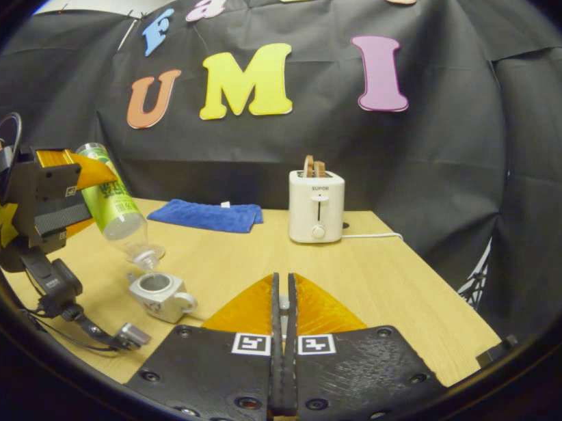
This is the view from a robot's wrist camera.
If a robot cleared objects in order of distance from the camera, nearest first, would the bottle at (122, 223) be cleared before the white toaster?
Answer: yes
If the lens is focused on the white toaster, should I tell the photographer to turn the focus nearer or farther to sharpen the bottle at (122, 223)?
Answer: nearer
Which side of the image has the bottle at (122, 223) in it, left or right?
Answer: left
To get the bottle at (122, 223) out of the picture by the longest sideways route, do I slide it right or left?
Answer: right
